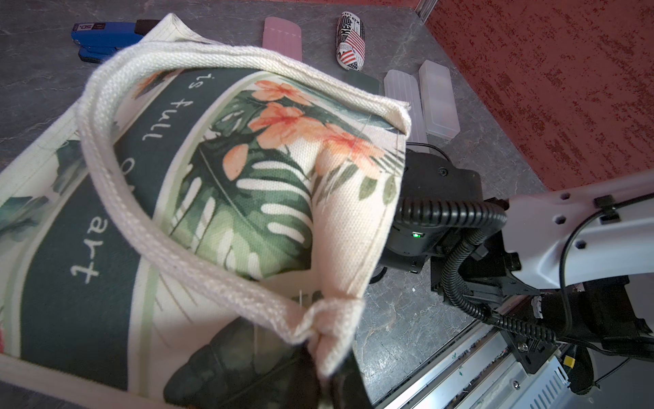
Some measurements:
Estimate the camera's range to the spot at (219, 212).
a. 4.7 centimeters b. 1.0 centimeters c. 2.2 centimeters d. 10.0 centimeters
d
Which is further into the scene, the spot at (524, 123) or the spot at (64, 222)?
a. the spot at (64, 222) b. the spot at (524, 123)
b
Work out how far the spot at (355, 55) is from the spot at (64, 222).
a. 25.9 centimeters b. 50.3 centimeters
b
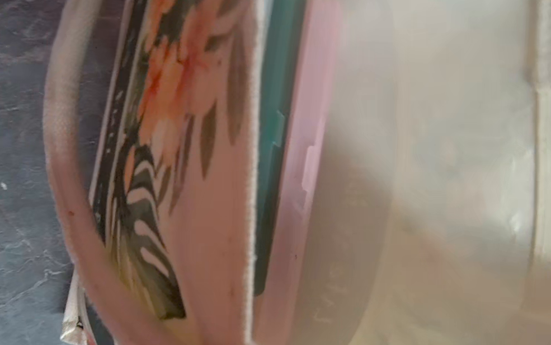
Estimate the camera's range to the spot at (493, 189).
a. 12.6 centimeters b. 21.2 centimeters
b
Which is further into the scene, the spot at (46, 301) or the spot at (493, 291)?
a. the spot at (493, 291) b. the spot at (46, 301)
b
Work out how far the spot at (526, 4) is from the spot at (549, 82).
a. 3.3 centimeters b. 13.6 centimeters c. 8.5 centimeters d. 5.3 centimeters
a
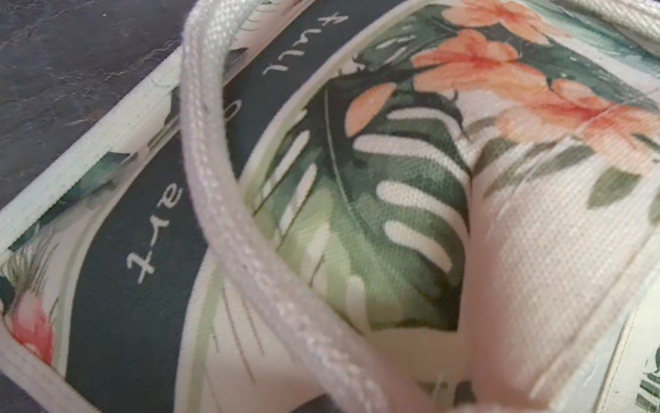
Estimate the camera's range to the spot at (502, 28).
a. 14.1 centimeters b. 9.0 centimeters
a
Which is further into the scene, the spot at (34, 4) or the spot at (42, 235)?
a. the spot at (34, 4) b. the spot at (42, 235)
a
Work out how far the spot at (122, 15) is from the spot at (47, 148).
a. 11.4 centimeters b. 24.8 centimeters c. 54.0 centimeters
a
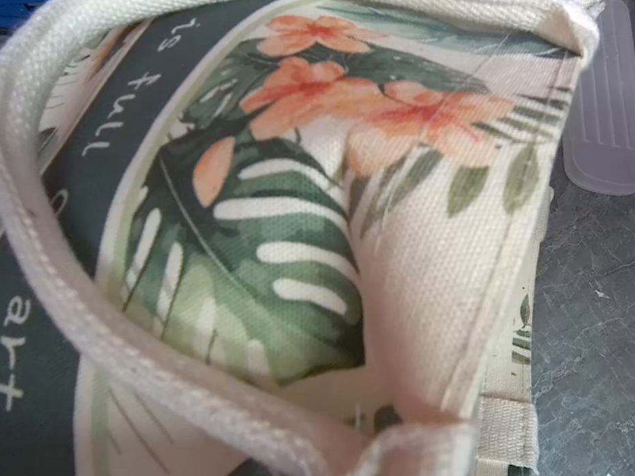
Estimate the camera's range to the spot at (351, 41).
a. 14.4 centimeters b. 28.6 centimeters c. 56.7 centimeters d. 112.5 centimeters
a
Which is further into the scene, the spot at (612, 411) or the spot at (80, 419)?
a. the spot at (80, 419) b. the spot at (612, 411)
b
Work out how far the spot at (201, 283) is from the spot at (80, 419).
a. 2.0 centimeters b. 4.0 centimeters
b
